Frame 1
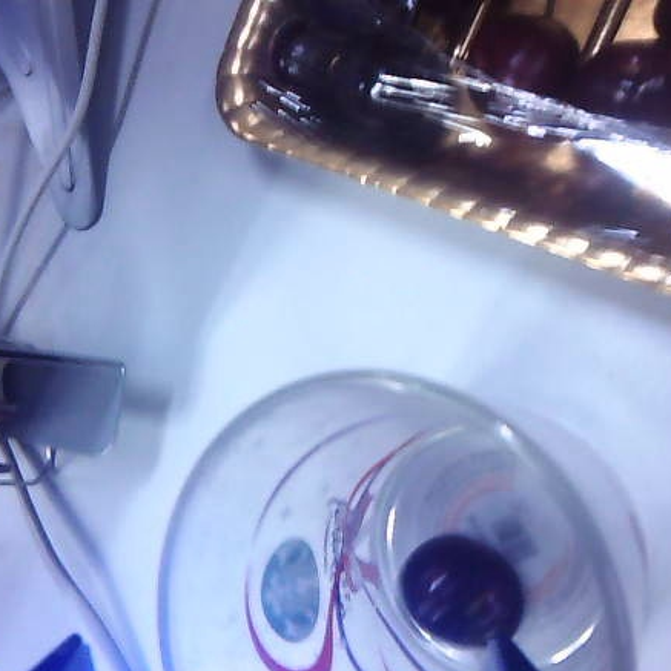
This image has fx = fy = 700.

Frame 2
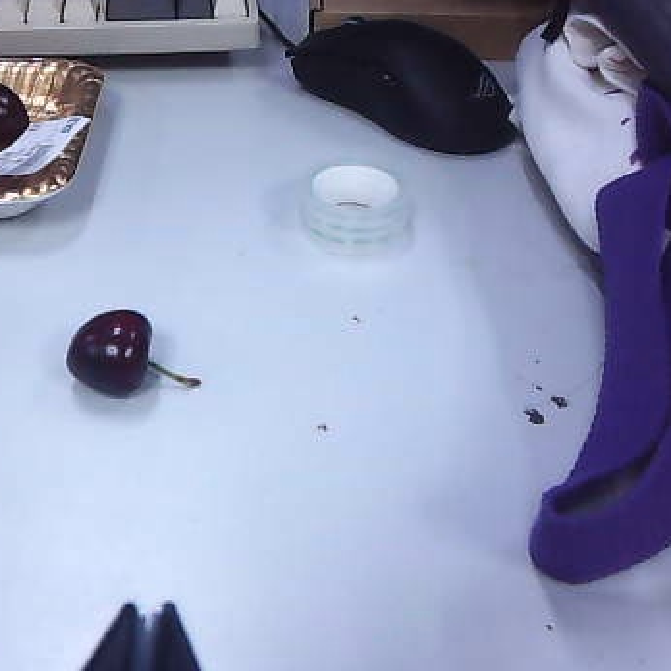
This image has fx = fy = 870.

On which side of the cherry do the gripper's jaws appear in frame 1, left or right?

Left.

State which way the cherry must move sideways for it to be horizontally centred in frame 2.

Right.

